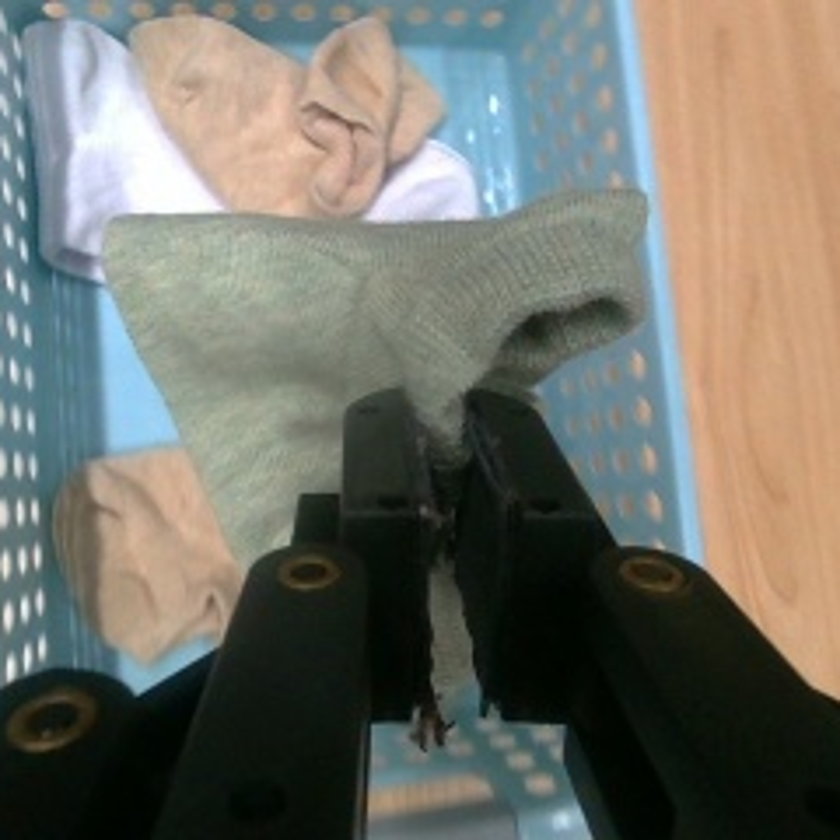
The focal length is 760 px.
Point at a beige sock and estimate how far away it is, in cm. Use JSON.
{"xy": [152, 568], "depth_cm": 26.7}
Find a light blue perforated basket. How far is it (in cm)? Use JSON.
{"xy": [47, 397], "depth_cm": 26.9}
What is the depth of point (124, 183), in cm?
27.7
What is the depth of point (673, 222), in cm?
33.0
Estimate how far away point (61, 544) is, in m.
0.26
